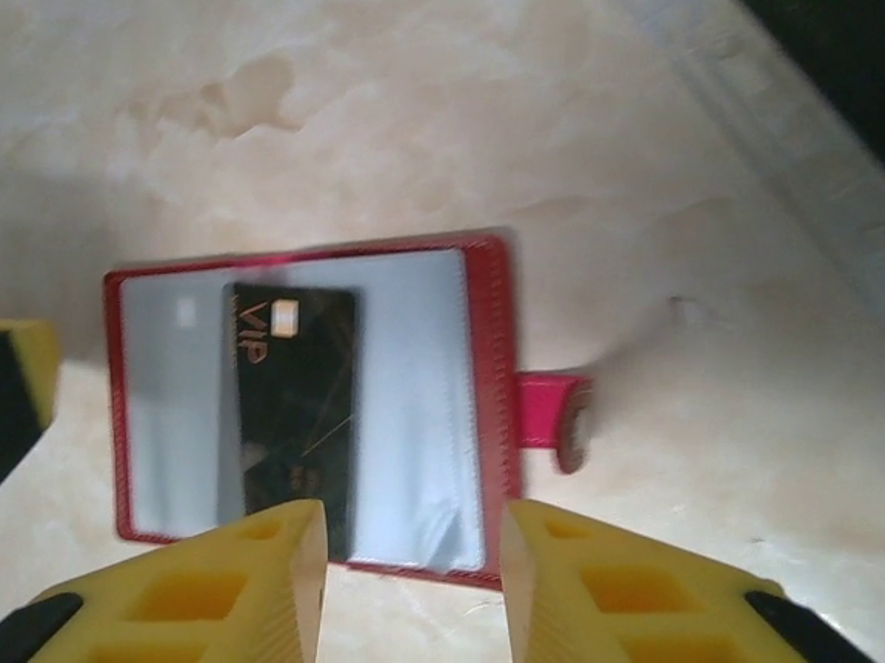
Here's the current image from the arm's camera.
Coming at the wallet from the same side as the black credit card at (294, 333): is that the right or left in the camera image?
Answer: left
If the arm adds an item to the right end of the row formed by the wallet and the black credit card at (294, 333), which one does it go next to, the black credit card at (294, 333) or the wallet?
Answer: the wallet
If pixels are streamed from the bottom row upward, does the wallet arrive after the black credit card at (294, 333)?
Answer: no
